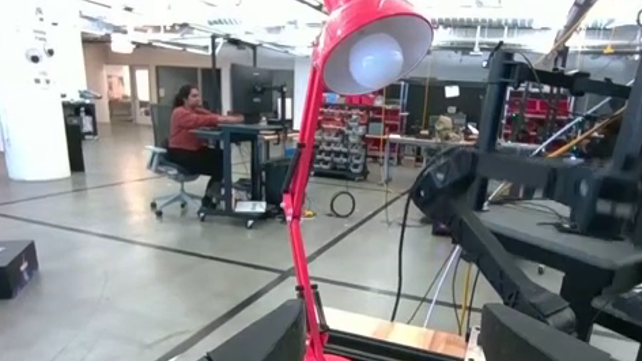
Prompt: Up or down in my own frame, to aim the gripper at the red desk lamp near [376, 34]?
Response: up

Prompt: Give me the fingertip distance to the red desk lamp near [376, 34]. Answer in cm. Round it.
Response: 39cm

